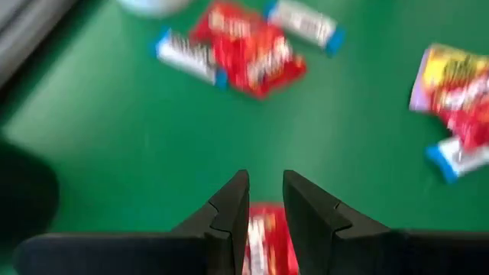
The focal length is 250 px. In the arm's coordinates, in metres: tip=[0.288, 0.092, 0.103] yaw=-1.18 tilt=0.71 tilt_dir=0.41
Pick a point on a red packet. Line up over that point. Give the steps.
Red packet: at (270, 260)
Where the gripper would land: (260, 207)
Error right in the picture ≈ 0.006 m
Error up in the picture ≈ -0.040 m
Picture right, in the arm's axes = (cos(yaw), sin(yaw)) = (cos(-1.18), sin(-1.18)) = (0.381, -0.925)
Picture up, in the arm's axes = (-sin(yaw), cos(yaw)) = (0.925, 0.381)
Move = error right × picture right + error up × picture up = 0.006 × (0.381, -0.925) + (-0.040) × (0.925, 0.381) = (-0.035, -0.021) m
New position = tip + move = (0.288, 0.092) + (-0.035, -0.021) = (0.253, 0.071) m
Distance to move = √((-0.035)² + (-0.021)²) = 0.041 m
Already lined up (within 0.02 m)? 0.041 ≥ 0.02, so no
